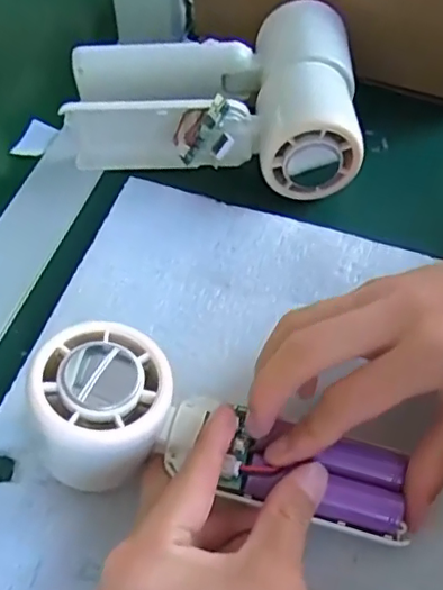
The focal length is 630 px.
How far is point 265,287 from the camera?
1.103 ft

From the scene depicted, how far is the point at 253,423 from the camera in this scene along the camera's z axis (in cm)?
25.4

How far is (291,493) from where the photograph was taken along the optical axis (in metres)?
0.237

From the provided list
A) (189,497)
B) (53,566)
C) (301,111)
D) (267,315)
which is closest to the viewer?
(189,497)

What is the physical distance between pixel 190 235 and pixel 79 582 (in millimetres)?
189

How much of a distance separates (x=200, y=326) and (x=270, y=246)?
0.063 m

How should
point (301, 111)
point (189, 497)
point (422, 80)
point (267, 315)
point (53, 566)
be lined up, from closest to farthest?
point (189, 497) < point (53, 566) < point (267, 315) < point (301, 111) < point (422, 80)

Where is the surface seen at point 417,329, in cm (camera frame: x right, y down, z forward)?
(7.3, 1.4, 23.4)

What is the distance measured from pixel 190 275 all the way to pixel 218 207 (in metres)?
0.050

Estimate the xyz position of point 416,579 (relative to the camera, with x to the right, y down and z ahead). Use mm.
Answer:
(82, 119, 253)

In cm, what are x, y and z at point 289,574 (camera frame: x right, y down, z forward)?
(2.3, 9.4, 20.3)

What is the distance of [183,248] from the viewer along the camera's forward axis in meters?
0.351

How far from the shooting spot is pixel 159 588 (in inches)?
7.41

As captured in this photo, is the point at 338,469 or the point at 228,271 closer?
the point at 338,469

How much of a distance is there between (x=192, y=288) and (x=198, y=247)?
28mm

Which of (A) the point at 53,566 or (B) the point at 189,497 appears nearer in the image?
(B) the point at 189,497

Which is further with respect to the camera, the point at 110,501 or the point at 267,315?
the point at 267,315

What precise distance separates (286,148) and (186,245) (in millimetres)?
75

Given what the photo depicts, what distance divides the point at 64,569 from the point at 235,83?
0.963ft

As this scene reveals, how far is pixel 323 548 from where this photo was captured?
10.27 inches

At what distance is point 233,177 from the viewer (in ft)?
1.275

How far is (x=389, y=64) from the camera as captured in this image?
423mm

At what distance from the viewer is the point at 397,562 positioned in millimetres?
257
